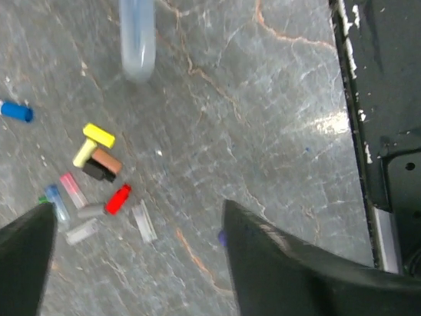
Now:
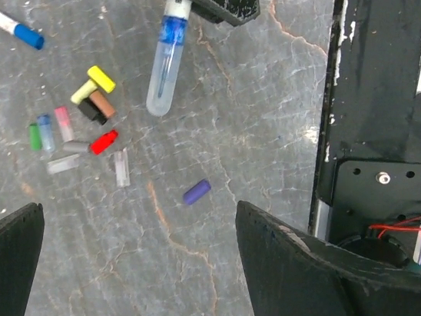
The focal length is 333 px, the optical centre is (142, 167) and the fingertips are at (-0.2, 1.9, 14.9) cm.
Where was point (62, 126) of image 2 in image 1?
[71, 193]
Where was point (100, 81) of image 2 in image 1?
[98, 137]
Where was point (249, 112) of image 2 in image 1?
[265, 131]
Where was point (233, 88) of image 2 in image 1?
[241, 109]
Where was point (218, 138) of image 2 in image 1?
[239, 166]
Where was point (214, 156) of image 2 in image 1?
[240, 186]
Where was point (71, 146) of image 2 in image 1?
[86, 211]
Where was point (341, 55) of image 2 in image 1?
[352, 44]
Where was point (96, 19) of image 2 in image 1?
[79, 77]
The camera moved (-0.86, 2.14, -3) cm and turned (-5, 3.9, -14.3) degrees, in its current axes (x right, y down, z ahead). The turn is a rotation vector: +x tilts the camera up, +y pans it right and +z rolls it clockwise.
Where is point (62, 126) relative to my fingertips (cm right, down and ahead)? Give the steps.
Same point in image 1: (71, 193)
Lens distortion: small
With the camera's turn undone = (71, 193) rotated by (5, -3.9, 14.3) degrees = (47, 143)
Parallax in y = 143 - 126 = 17 px
Pixels from centre = 143 - 167 = -24 px
Depth = (focal length × move down - pixels from centre × move ahead) / parallax = (333 × 2.14 - (-24) × (-3)) / 17 = (712.62 - 72) / 17 = 640.62 / 17 = 37.7 cm
Right of the camera = (x - centre x) × depth / focal length = (62 - 142) × 37.7 / 333 = -9.1 cm
Down from the camera = (y - centre y) × depth / focal length = (126 - 167) × 37.7 / 333 = -4.6 cm
From the fingertips = (right, down, depth) - fingertips = (-9.1, -4.6, 37.7) - (-0.2, 1.9, 14.9) = (-8.9, -6.5, 22.8) cm
Between the fingers? no
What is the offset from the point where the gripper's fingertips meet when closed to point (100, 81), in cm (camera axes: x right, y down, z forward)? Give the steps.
Same point in image 1: (98, 137)
Lens distortion: small
With the camera's turn undone = (98, 137) rotated by (5, -3.9, 14.3) degrees = (87, 94)
Parallax in x = 87 - 100 = -13 px
Pixels from centre = 87 - 142 = -55 px
Depth = (focal length × move right - pixels from centre × move ahead) / parallax = (333 × (-0.86) - (-55) × (-3)) / (-13) = (-286.38 - 165) / (-13) = -451.38 / (-13) = 34.7 cm
Right of the camera = (x - centre x) × depth / focal length = (100 - 142) × 34.7 / 333 = -4.4 cm
Down from the camera = (y - centre y) × depth / focal length = (81 - 167) × 34.7 / 333 = -9.0 cm
From the fingertips = (right, down, depth) - fingertips = (-4.4, -9.0, 34.7) - (-0.2, 1.9, 14.9) = (-4.2, -10.9, 19.8) cm
Between the fingers? no
